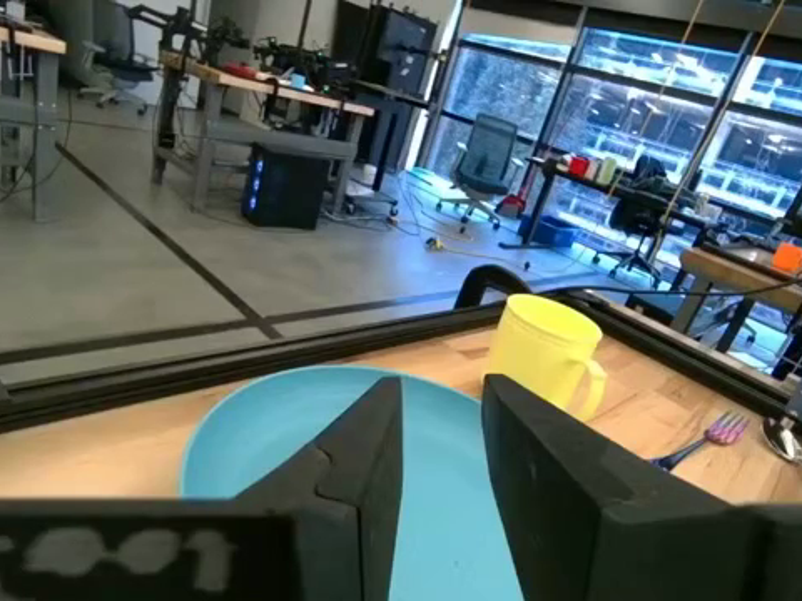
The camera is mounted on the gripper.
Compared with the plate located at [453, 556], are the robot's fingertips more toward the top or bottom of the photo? top
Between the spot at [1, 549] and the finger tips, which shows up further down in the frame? the spot at [1, 549]
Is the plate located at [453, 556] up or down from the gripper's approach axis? down
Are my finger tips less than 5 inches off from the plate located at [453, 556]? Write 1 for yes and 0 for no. 0
